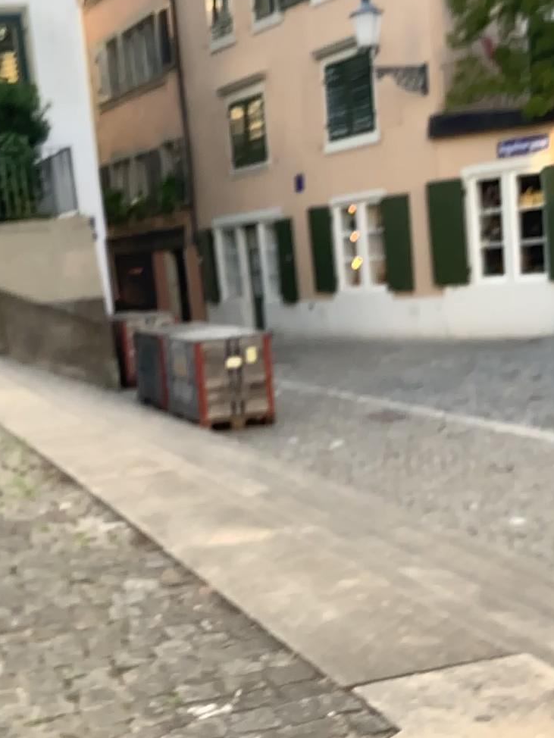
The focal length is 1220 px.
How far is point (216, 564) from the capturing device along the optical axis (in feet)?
9.04

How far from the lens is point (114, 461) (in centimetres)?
400

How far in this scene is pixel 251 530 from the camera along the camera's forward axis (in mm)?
3028

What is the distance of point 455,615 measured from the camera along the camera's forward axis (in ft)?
7.58

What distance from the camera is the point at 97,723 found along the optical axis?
6.35 ft

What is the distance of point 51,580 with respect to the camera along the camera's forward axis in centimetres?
277

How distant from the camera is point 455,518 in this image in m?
4.58
